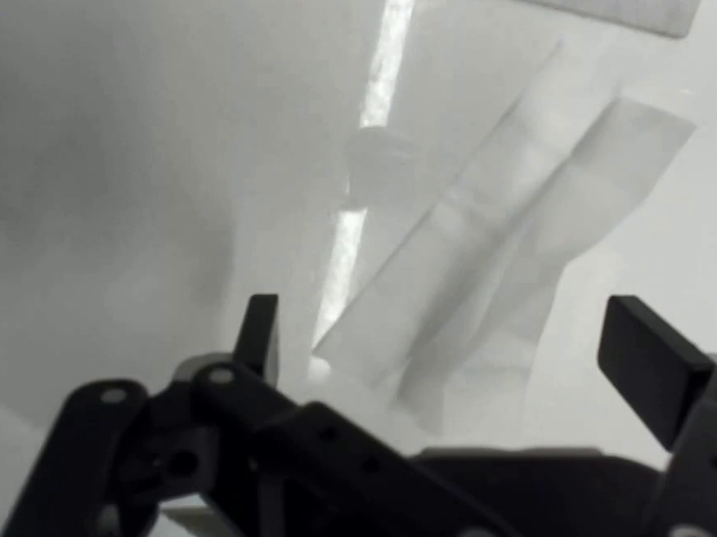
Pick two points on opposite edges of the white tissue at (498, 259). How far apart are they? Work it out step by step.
True span ~ 12.8 cm
Edges: (397, 409), (616, 87)
Apparent span = sqrt((616 - 397)**2 + (409 - 87)**2) = 389 px
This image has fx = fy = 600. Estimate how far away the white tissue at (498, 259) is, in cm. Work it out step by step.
Distance from the camera = focal length * true span / apparent span = 600 * 12.8 / 389 = 19.7 cm
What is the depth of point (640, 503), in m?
0.085
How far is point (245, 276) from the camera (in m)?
0.180
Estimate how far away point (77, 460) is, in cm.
9.1
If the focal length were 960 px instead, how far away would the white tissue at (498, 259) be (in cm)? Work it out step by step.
Distance from the camera = focal length * true span / apparent span = 960 * 12.8 / 389 = 31.6 cm
